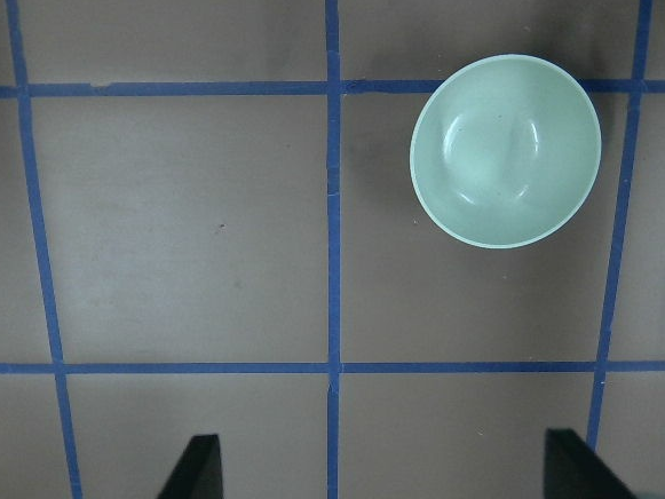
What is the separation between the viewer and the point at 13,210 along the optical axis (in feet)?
1.468

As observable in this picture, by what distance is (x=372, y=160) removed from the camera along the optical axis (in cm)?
43.2

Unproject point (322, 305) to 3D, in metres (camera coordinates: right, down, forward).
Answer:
(-0.009, 0.048, 0.462)

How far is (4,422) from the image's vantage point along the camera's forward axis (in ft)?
1.619

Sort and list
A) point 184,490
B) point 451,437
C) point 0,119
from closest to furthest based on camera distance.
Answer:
point 184,490 < point 0,119 < point 451,437

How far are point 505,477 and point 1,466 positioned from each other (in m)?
0.476

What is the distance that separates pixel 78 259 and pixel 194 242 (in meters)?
0.101

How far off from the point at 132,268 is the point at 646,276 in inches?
17.28

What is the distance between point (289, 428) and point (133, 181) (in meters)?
0.258

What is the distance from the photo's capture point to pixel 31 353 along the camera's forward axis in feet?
1.563

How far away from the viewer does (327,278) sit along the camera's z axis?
0.456m

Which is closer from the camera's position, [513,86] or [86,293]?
[513,86]

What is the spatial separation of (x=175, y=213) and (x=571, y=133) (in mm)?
316

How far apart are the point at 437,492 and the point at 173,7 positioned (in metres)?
0.481

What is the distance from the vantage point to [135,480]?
0.506 m

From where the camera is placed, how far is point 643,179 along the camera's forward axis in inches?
16.98

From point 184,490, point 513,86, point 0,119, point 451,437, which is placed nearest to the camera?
point 184,490

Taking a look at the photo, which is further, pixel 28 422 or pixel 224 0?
pixel 28 422

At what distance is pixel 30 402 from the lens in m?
0.488

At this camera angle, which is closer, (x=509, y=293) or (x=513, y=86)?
(x=513, y=86)

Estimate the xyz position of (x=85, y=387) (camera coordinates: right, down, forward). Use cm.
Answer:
(-22.3, 12.5, 48.3)

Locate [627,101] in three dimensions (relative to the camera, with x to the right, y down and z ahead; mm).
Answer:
(234, -117, 418)

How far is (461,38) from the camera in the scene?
1.344 ft
